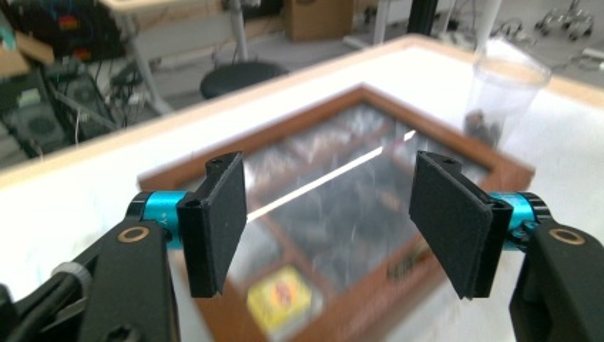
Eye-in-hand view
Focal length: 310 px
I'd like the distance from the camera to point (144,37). 1562 millimetres from the camera.
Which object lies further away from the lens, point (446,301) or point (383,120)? Point (383,120) is the more distant one.
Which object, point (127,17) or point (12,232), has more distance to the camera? I'd go with point (127,17).
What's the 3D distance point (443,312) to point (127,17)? Best guess: 1732 millimetres.
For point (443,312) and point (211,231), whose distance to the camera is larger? My answer is point (443,312).
